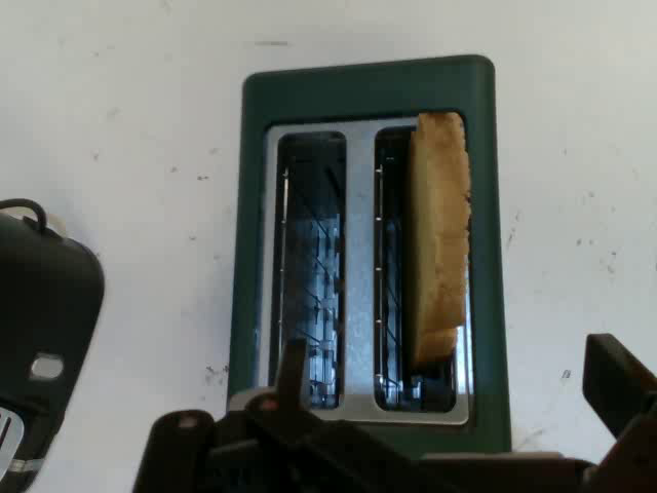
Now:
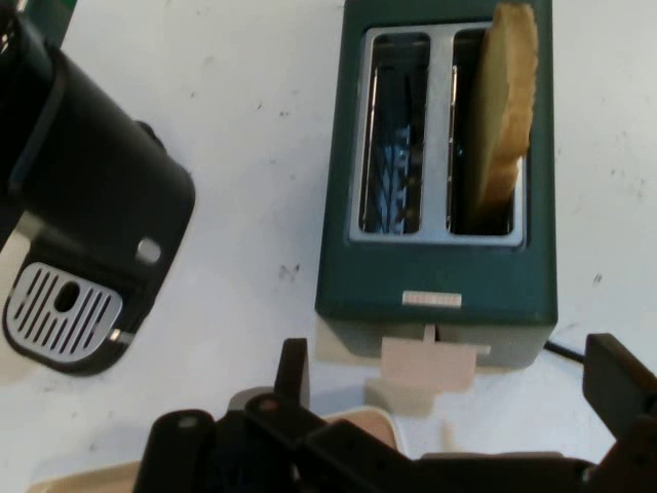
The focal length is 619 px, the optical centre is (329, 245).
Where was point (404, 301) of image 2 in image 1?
out of view
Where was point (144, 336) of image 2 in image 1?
[54, 457]
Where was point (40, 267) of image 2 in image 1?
out of view
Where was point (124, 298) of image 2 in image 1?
[25, 421]
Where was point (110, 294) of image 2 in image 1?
[9, 416]
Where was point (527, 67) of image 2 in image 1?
[457, 218]
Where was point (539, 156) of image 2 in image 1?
[485, 298]
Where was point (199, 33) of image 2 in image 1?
[100, 81]
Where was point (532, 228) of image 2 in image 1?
[480, 399]
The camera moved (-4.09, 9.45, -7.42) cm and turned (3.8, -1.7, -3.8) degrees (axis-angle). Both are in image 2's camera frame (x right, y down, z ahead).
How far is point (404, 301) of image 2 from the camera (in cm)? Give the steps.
Match in image 1: out of view, so can't triangulate
Depth: about 32.7 cm
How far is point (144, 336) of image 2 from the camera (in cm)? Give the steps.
Match in image 1: (54, 457)
Lens distortion: small
Corrected for the turn = (54, 457) rotated by (-3.8, 1.7, 3.8) degrees = (54, 482)
Shift in y = 482 - 336 = 146 px
Pixels from centre = 482 - 245 = 237 px
Depth = (focal length * move down - pixels from centre * move ahead) / shift = (619 * 9.45 - 237 * (-7.42)) / 146 = (5849.55 - (-1758.54)) / 146 = 7608.09 / 146 = 52.1 cm
